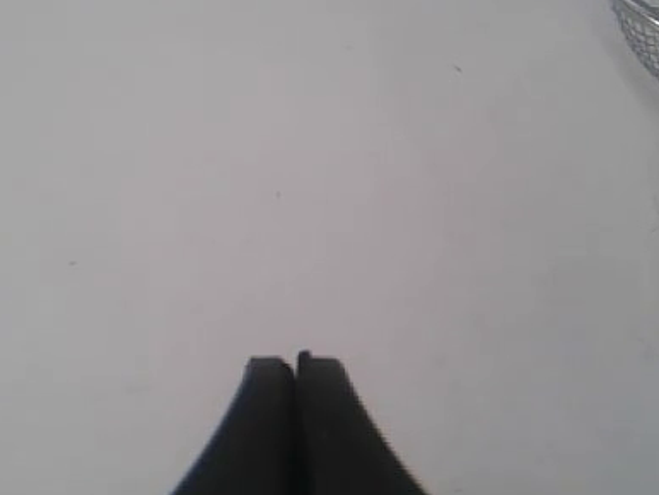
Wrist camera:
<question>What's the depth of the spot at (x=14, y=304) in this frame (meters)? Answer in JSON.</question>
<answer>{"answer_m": 0.308}</answer>
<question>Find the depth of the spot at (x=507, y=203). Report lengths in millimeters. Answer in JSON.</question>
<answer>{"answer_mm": 342}</answer>
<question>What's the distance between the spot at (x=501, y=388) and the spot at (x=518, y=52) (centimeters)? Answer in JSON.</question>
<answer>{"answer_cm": 20.6}</answer>
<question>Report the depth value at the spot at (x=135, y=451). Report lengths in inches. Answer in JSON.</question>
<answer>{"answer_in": 10.4}</answer>
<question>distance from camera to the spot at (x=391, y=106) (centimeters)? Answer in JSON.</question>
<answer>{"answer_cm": 39.2}</answer>
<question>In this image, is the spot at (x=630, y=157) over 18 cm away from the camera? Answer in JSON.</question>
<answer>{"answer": true}</answer>
